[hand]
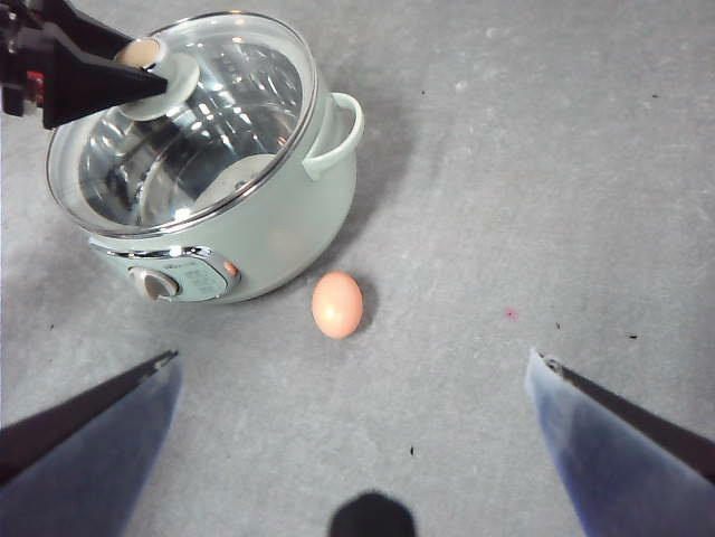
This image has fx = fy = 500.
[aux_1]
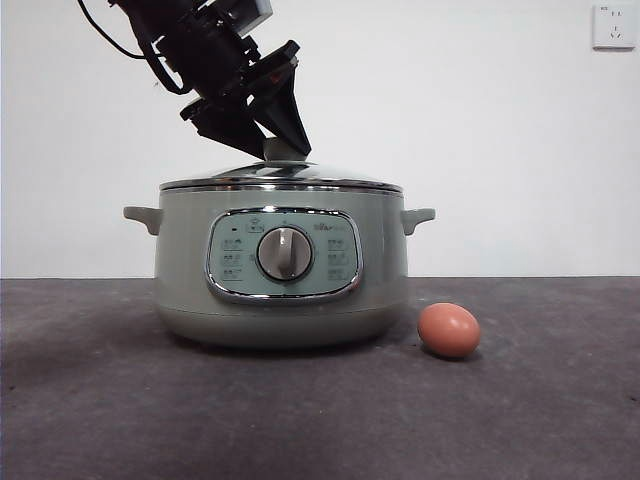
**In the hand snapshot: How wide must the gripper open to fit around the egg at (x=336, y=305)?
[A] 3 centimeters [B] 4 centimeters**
[B] 4 centimeters

